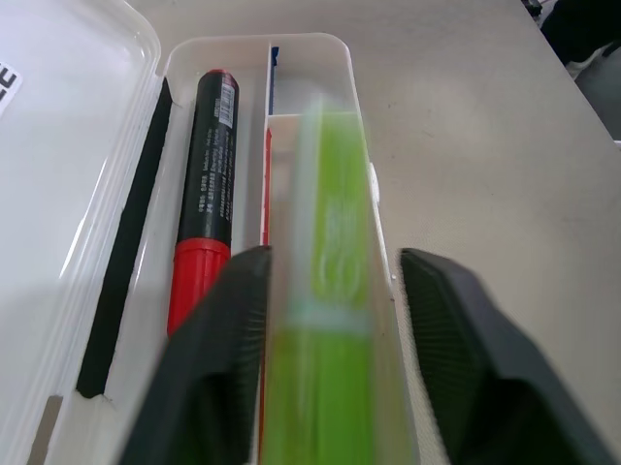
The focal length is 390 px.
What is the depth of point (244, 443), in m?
0.08
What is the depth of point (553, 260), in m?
0.13
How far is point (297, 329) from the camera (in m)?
0.10
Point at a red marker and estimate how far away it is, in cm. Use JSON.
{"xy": [206, 194], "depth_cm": 13.5}
